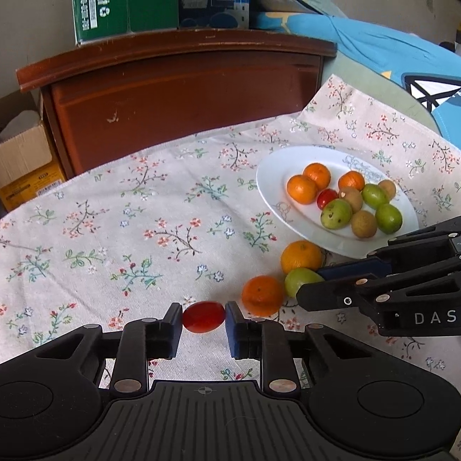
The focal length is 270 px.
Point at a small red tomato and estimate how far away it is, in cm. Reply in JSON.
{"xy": [204, 316], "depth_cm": 14.8}
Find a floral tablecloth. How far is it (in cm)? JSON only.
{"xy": [142, 227], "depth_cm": 25.4}
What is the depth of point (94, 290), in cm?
20.5
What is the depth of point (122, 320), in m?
0.187
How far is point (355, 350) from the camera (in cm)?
7.5
